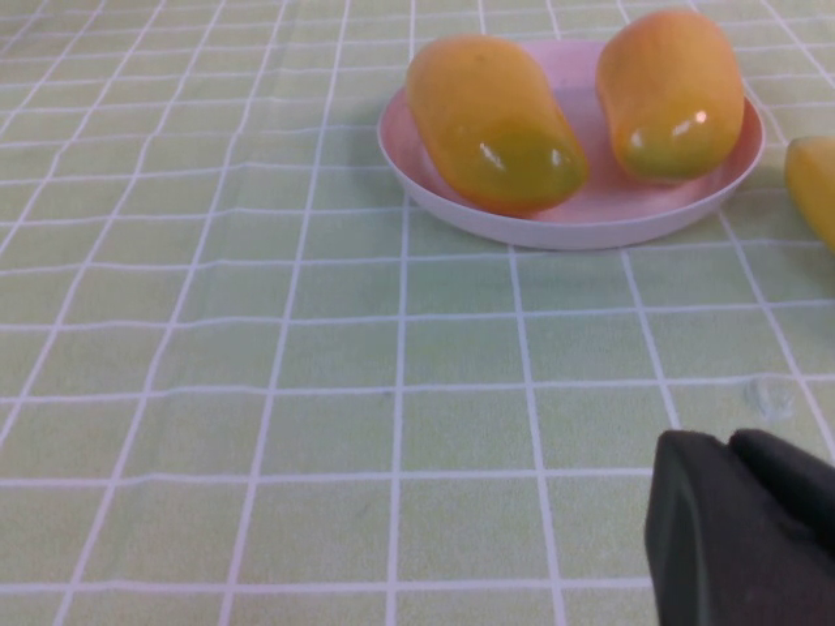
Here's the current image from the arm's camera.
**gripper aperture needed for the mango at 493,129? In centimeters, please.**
6.2 cm

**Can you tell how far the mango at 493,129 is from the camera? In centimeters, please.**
33.7 cm

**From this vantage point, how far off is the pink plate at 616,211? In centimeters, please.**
36.7 cm

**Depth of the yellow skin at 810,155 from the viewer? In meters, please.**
0.346 m

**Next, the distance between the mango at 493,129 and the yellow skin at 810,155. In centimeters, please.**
13.9 cm

